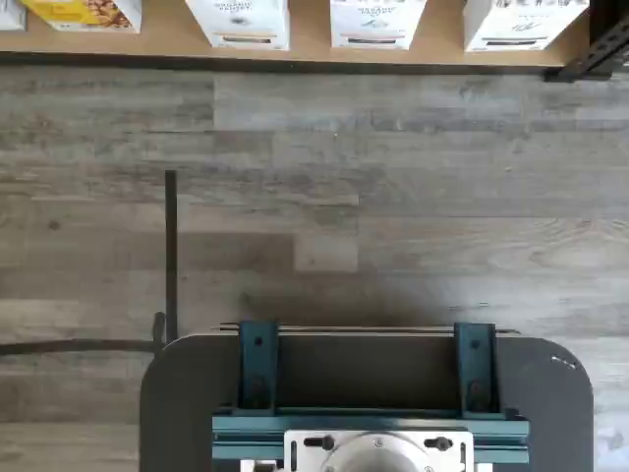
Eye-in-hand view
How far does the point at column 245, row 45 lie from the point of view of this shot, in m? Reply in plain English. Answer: In camera coordinates, the point at column 245, row 45 has a depth of 0.912 m.
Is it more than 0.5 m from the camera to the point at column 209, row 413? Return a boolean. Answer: True
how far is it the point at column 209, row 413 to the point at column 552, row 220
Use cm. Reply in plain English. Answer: The distance of the point at column 209, row 413 from the point at column 552, row 220 is about 64.4 cm.
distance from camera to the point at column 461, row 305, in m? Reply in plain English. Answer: The point at column 461, row 305 appears at a camera distance of 0.990 m.
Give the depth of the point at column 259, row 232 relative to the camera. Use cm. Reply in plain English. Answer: The range from the camera to the point at column 259, row 232 is 100.0 cm.
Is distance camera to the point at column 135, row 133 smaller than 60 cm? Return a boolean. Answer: False
